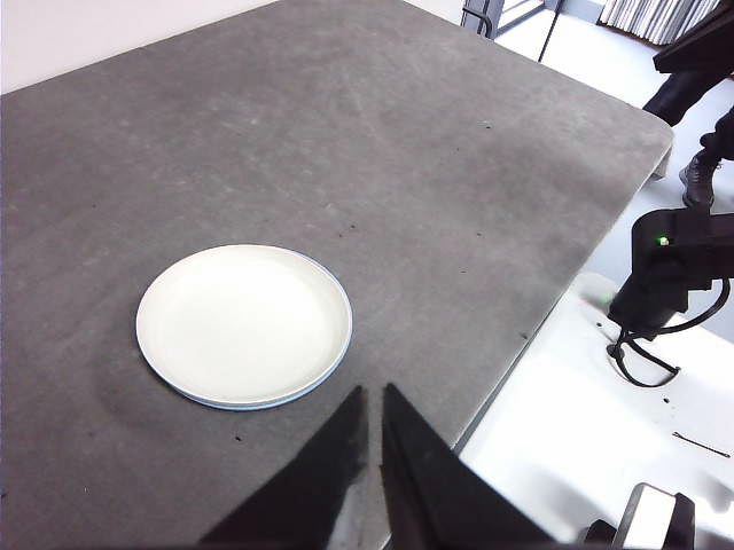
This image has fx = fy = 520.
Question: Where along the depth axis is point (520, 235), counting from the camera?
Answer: About 694 millimetres.

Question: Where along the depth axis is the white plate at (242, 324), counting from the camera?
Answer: About 543 millimetres.

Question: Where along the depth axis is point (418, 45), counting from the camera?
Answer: About 1011 millimetres.

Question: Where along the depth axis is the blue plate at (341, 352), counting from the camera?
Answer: About 526 millimetres.

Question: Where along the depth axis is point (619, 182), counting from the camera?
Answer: About 801 millimetres.

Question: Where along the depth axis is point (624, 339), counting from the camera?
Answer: About 585 millimetres.

